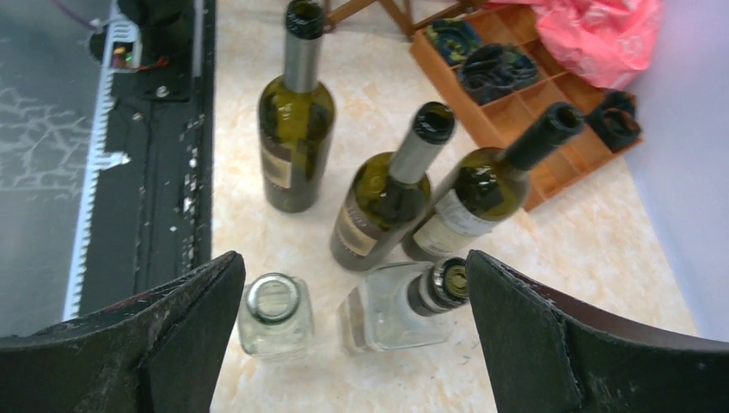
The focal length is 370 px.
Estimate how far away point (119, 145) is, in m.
0.481
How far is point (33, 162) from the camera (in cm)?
45.1
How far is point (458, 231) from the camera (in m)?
0.387
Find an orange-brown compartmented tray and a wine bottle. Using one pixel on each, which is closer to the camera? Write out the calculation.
Orange-brown compartmented tray: pixel (585, 155), depth ≈ 63.6 cm
Wine bottle: pixel (297, 102), depth ≈ 31.7 cm
Compare the depths: 31.7 < 63.6
Closer to the camera: wine bottle
